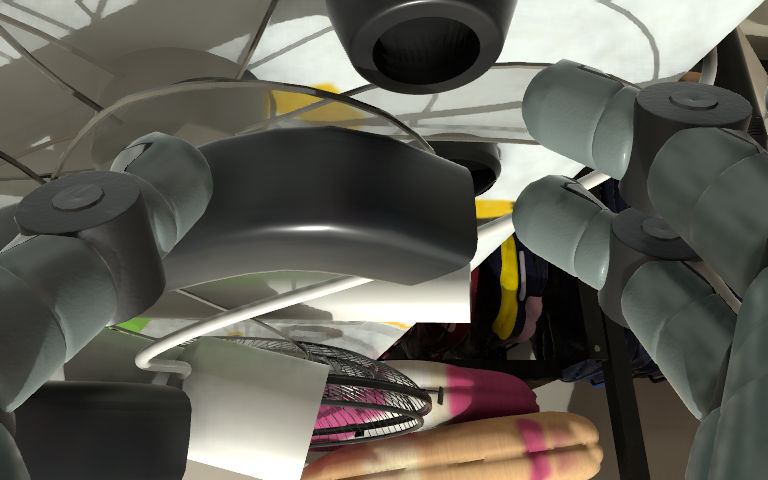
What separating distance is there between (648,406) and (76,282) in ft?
5.200

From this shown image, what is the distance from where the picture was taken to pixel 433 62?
0.183 m

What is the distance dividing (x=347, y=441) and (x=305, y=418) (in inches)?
21.51

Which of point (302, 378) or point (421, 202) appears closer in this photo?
point (421, 202)

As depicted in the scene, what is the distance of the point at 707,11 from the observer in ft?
0.751

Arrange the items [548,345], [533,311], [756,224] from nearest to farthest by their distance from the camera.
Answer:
[756,224], [533,311], [548,345]

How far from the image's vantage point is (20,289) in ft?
0.288

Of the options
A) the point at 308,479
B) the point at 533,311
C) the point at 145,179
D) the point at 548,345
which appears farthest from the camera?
the point at 548,345

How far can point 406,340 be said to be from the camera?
1.248 m

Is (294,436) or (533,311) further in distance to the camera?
(533,311)

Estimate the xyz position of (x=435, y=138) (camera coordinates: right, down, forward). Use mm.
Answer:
(22, -43, 286)

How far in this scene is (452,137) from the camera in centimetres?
28.7

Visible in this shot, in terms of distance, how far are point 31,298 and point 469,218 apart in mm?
112

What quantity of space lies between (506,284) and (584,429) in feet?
0.867

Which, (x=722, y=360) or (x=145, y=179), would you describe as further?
(x=145, y=179)

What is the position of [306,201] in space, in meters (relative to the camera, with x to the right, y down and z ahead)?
(-0.018, -0.009, 0.154)

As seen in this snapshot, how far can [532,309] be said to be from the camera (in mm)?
1091

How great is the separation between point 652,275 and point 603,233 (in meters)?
0.013

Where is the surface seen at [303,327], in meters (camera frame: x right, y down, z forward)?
(-0.071, 0.077, 0.594)

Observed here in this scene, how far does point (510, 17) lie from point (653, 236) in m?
0.080

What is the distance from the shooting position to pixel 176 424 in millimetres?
286

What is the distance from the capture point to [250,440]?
1.032ft

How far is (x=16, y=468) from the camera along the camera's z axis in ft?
0.229
